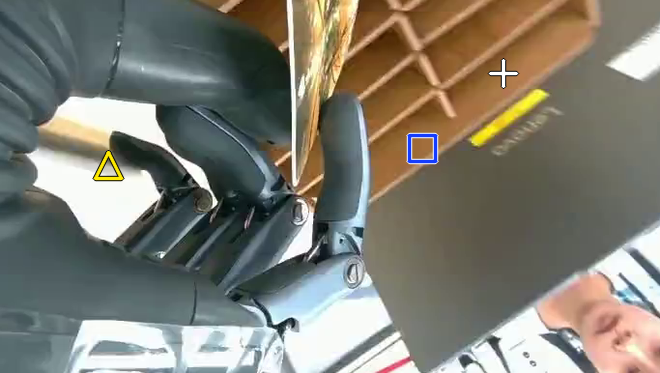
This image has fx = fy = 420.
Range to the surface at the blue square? Close to 25.7cm.
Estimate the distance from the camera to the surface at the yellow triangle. Around 27.9cm.
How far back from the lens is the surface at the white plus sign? Its depth is about 24.9cm.
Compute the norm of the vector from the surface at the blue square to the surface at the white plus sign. About 6.5cm, straight-line.
